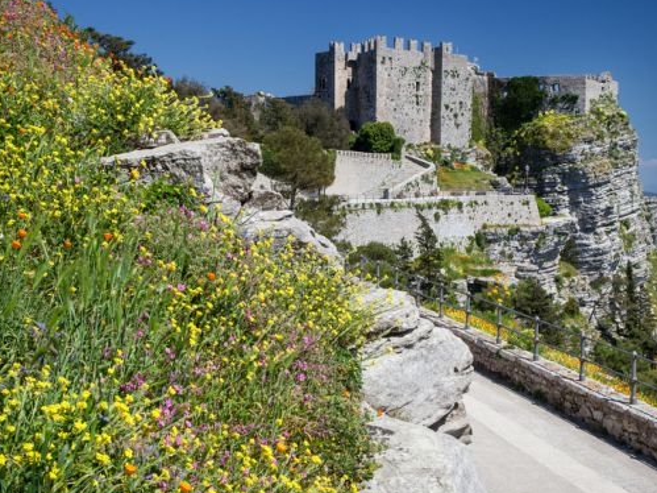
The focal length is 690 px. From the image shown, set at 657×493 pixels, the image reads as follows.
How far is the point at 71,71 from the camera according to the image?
1062 centimetres

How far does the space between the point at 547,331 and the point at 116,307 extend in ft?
79.3

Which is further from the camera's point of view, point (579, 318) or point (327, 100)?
point (327, 100)

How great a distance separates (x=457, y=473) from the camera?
219 inches

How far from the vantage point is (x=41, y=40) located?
11.5 metres

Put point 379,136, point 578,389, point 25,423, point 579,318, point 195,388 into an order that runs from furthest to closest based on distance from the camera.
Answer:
point 379,136, point 579,318, point 578,389, point 195,388, point 25,423

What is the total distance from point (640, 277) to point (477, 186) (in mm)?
16169

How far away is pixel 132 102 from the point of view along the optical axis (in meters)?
9.19

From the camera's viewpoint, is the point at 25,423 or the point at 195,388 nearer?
the point at 25,423

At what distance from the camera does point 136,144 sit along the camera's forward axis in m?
8.91

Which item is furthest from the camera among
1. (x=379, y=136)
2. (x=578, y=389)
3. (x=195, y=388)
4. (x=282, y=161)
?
(x=379, y=136)

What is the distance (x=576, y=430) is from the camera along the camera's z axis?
9.83m

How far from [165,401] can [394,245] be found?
36990 mm

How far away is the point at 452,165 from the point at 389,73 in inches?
410

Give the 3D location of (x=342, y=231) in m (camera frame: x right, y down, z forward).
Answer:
(0.83, -0.87, 39.17)

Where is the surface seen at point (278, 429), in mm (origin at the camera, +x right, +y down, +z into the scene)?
(-366, 1336, 5081)

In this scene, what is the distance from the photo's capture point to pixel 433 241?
39.0 m

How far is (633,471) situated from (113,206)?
22.6ft

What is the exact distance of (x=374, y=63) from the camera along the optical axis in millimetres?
63162

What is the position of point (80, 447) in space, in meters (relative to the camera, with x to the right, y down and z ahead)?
(-1.27, 1.03, 3.58)

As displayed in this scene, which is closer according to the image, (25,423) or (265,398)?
(25,423)

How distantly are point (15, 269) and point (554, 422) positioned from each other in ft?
26.1

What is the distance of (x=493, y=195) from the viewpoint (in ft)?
159
